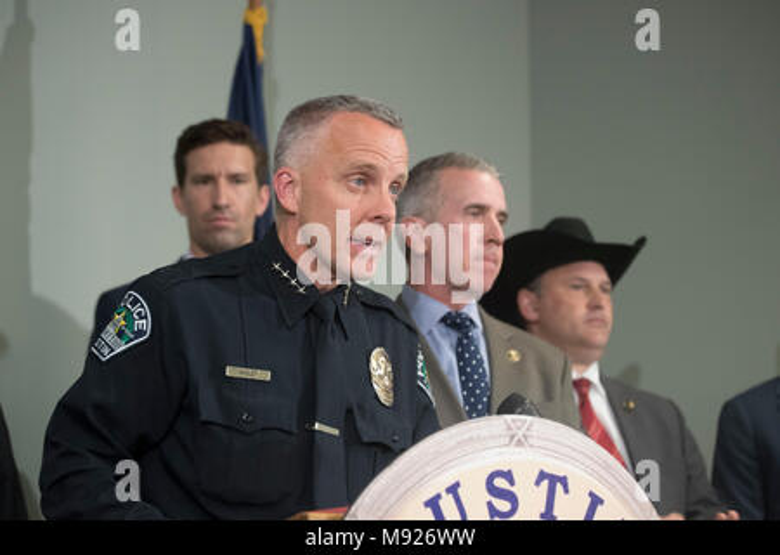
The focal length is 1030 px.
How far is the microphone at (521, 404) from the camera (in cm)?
142.3
